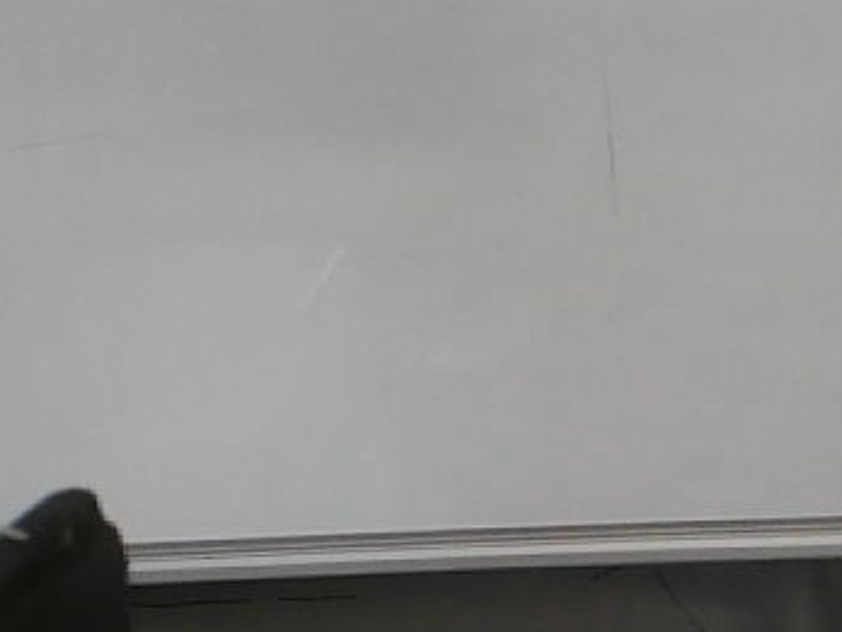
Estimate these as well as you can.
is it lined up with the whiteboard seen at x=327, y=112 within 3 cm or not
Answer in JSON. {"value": false}
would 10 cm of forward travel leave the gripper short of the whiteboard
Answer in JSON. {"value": true}
